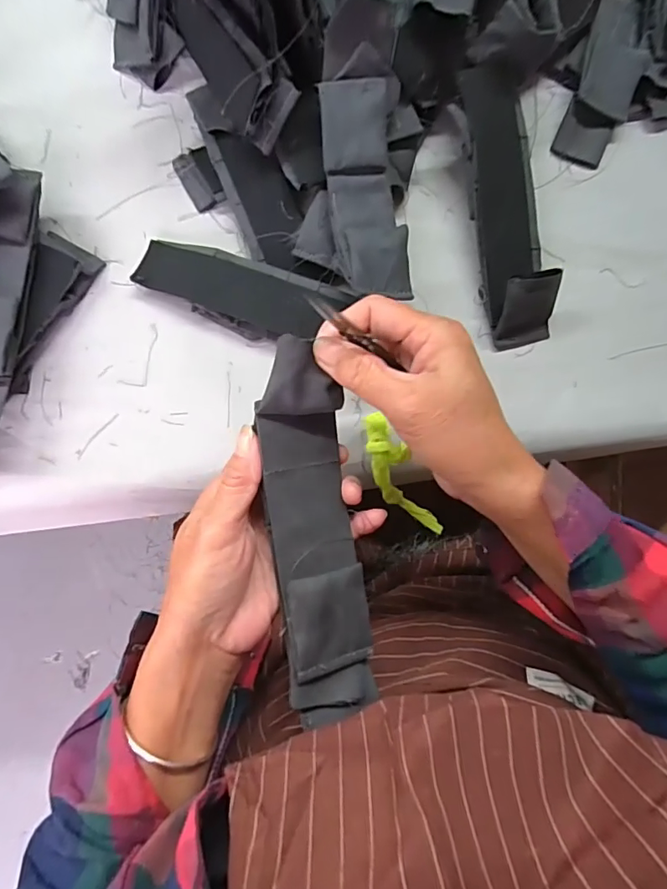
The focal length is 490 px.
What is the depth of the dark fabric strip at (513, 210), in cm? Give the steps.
Opposite edges: (494, 69), (525, 346)
Physical size ≈ 20.7 cm
Size in the image = √((525 - 494)² + (346 - 69)²) = 279 px
Depth = focal length × physical size / size in the image = 490 × 20.7 / 279 = 36.4 cm
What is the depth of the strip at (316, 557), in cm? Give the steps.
Opposite edges: (287, 336), (336, 722)
Physical size ≈ 21.1 cm
Size in the image = √((336 - 287)² + (722 - 336)²) = 389 px
Depth = focal length × physical size / size in the image = 490 × 21.1 / 389 = 26.6 cm
